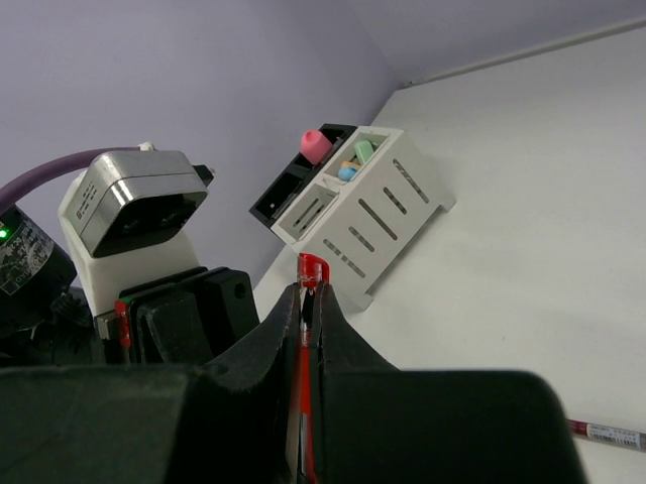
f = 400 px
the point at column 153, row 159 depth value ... 15.7 cm
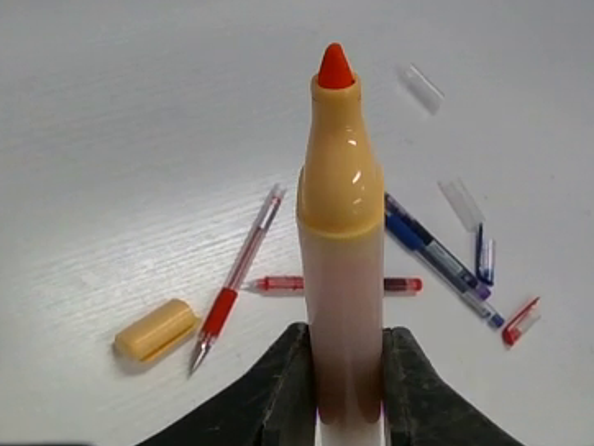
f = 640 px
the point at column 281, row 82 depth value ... 46.7 cm
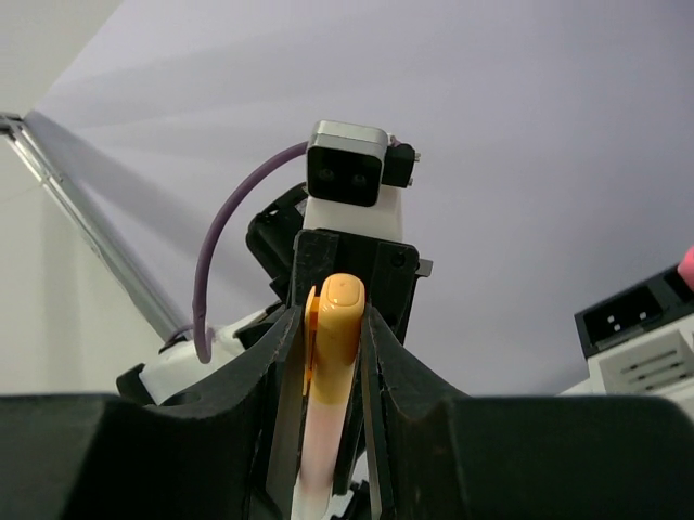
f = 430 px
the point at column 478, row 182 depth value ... 63.1 cm
